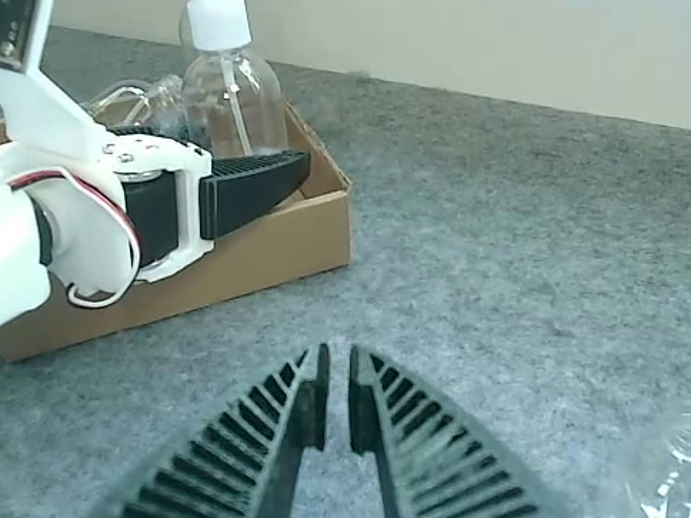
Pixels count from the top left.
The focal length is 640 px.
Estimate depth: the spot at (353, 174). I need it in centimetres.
37.0 centimeters
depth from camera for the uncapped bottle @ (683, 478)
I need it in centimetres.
21.1 centimeters
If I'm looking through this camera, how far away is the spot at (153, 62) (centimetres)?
52.2 centimeters
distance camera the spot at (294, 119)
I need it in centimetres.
34.2 centimeters
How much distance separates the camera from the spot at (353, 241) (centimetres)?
32.1 centimeters
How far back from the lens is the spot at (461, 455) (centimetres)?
9.5 centimeters
